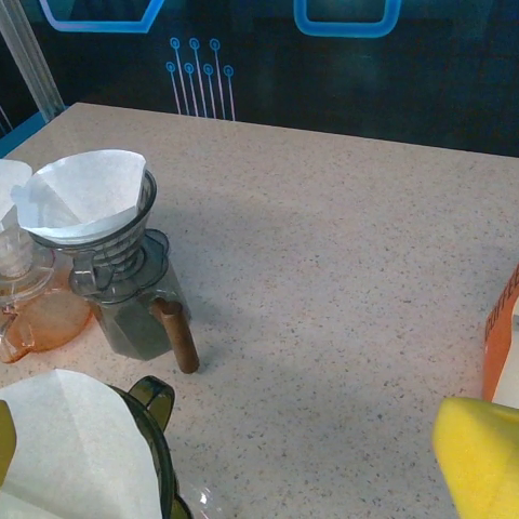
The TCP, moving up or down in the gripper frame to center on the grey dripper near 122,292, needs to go 103 millimetres down.
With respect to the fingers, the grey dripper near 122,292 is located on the left.
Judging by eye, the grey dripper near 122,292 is 348 millimetres from the camera.
